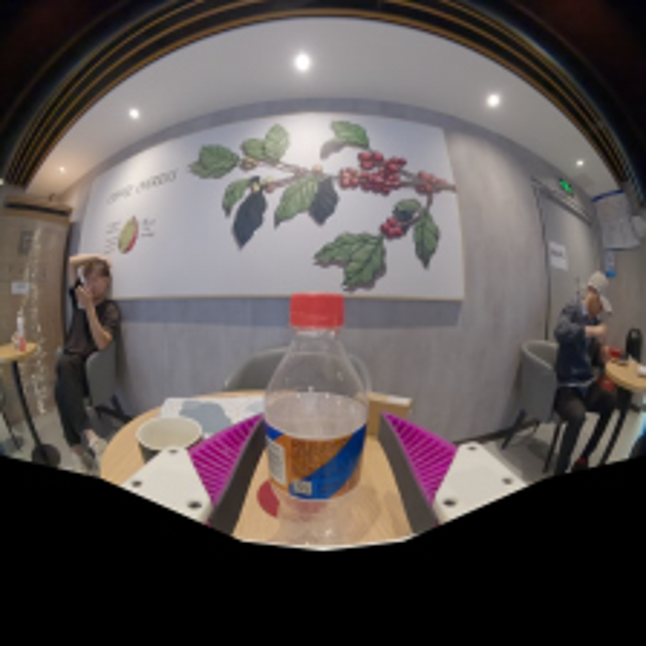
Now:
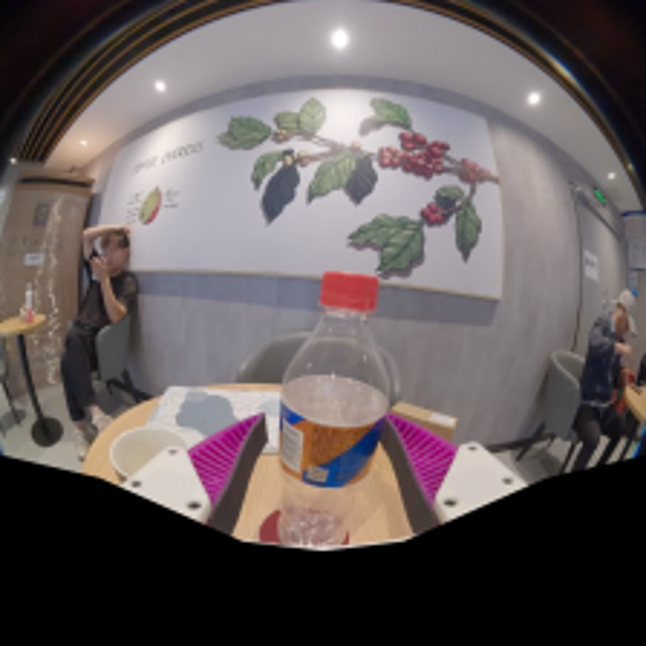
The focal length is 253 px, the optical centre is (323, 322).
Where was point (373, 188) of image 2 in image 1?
[335, 209]
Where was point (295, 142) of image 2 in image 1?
[261, 169]
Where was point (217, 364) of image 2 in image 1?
[201, 385]
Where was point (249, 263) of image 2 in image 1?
[224, 287]
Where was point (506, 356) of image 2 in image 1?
[475, 352]
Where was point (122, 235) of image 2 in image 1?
[102, 263]
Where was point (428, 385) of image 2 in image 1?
[401, 386]
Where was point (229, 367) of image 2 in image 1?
[212, 387]
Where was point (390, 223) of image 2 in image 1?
[352, 240]
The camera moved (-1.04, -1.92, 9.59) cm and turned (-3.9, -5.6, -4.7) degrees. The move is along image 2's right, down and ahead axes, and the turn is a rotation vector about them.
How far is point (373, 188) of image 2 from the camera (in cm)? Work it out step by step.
Same point in image 1: (335, 209)
Lens distortion: too large to triangulate
Estimated depth ≈ 111.1 cm
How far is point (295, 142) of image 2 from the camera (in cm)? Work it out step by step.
Same point in image 1: (261, 169)
Lens distortion: too large to triangulate
Estimated depth ≈ 111.3 cm
